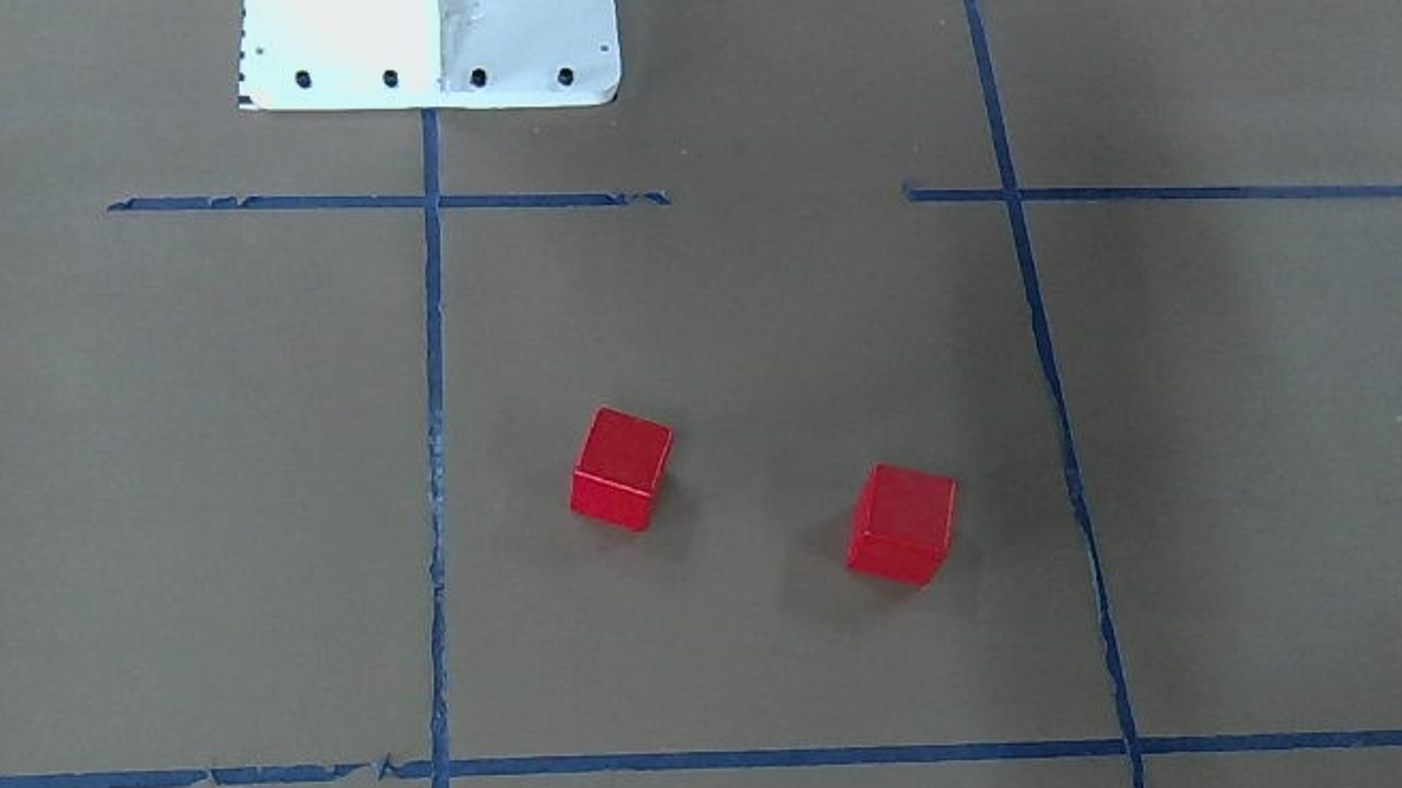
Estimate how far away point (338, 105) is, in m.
1.017
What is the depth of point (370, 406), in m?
0.929
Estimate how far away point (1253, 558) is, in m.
0.916
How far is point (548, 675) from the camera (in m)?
0.856
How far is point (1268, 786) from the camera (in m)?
0.850
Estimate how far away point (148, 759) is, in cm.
83.3
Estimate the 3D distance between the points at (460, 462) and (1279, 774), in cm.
51.6
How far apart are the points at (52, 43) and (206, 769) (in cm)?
54.9
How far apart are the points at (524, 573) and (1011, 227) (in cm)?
42.8
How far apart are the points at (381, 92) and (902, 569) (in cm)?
48.7
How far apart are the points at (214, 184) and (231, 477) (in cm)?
22.8
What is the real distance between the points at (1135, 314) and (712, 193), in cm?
29.4
